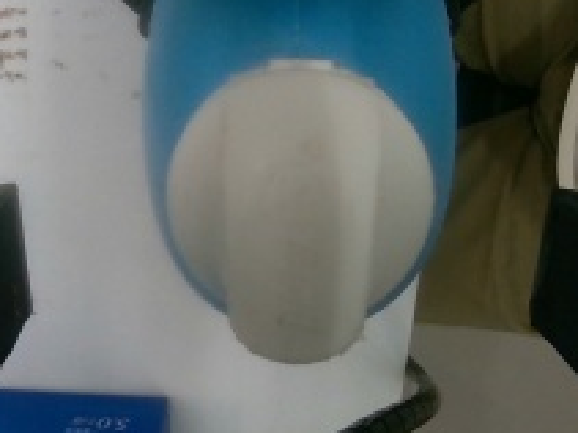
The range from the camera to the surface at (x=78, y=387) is 36 centimeters.
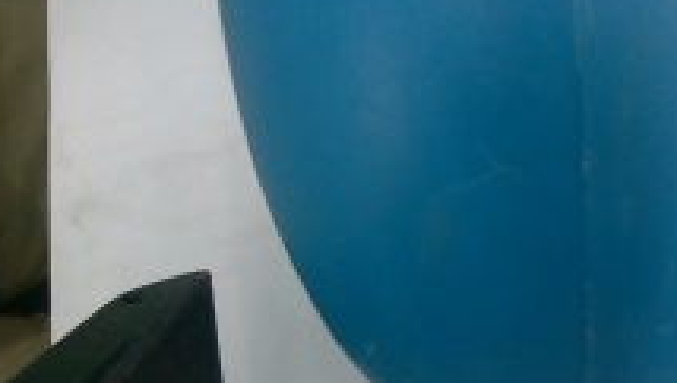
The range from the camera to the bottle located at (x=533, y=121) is 4 centimeters.
